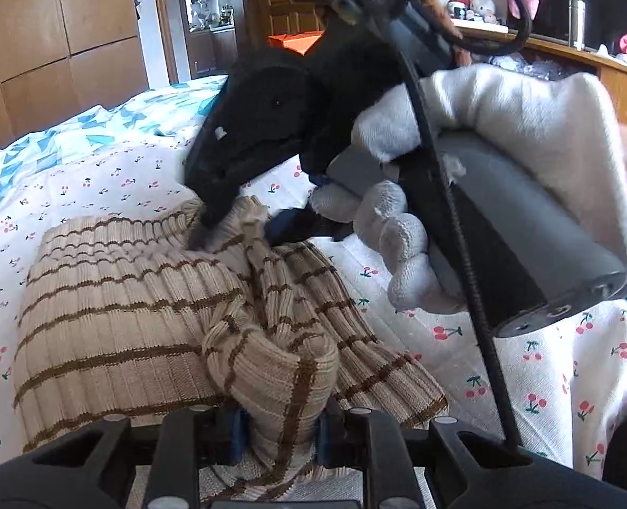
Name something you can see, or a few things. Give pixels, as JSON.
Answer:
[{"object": "black cable", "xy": [479, 312]}, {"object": "striped knit sweater", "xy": [131, 324]}]

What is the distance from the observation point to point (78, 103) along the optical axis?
1.813 m

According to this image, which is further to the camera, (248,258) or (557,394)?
(248,258)

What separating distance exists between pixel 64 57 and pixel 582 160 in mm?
2356

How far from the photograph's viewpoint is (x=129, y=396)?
5.65 inches

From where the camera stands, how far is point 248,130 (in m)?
0.169

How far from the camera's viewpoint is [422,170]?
0.126 metres

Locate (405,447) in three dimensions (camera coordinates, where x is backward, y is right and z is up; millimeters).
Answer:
(-78, 21, -42)

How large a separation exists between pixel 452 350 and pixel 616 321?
0.130 meters

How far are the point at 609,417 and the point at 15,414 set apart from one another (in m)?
0.346

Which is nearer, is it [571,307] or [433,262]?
[571,307]

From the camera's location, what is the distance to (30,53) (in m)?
1.500

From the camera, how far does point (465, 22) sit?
1299 millimetres

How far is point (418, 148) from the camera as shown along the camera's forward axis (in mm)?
130

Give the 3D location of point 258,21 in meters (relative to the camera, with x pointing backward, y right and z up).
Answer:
(-2.788, -0.405, 1.921)

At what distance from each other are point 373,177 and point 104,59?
2.297m

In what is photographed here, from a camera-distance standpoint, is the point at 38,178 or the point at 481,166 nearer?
the point at 481,166

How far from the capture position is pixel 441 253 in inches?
4.65
